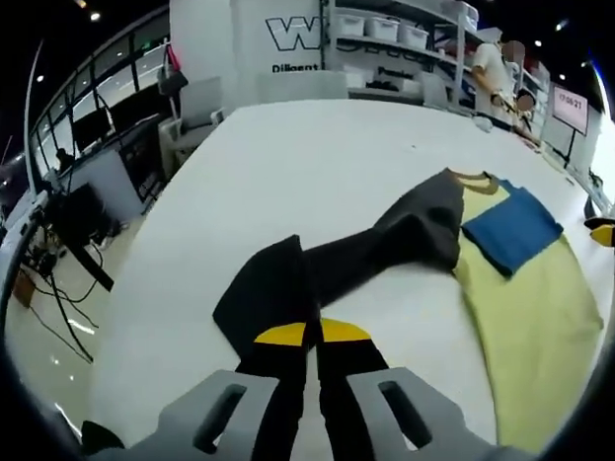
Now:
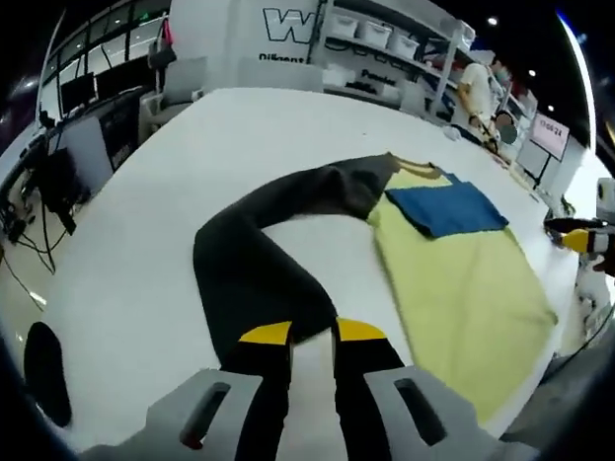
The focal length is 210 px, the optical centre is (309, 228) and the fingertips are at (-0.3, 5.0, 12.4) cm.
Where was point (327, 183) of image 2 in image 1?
[409, 236]
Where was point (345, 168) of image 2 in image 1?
[420, 209]
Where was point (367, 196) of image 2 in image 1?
[451, 242]
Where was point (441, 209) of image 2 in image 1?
[510, 234]
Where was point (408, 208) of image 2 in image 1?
[485, 244]
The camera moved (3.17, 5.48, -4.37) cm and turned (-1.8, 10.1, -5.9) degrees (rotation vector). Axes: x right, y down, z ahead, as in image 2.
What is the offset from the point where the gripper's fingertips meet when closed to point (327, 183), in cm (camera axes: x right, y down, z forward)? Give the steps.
Match in image 1: (409, 236)
Lens distortion: small
Corrected for the turn = (409, 236) rotated by (1.8, -10.1, 5.9) degrees = (366, 237)
Disparity in y = 237 - 183 = 54 px
Pixels from centre = 237 - 228 = 9 px
Depth = (focal length * move down - pixels from centre * move ahead) / disparity = (210 * 5.48 - 9 * (-4.37)) / 54 = (1150.8 - (-39.33)) / 54 = 1190.13 / 54 = 22.0 cm
Right of the camera = (x - centre x) * depth / focal length = (327 - 309) * 22.0 / 210 = 1.9 cm
Down from the camera = (y - centre y) * depth / focal length = (183 - 228) * 22.0 / 210 = -4.7 cm
From the fingertips = (right, down, depth) - fingertips = (1.9, -4.7, 22.0) - (-0.3, 5.0, 12.4) = (2.2, -9.7, 9.6) cm
Between the fingers? no
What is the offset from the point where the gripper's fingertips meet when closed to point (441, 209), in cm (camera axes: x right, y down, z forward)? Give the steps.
Match in image 1: (510, 234)
Lens distortion: too large to triangulate
Estimated depth: about 26.3 cm
Right of the camera: about 19.5 cm
Down from the camera: about -2.7 cm
From the fingertips = (right, down, depth) - fingertips = (19.5, -2.7, 26.3) - (-0.3, 5.0, 12.4) = (19.8, -7.7, 13.9) cm
Between the fingers? no
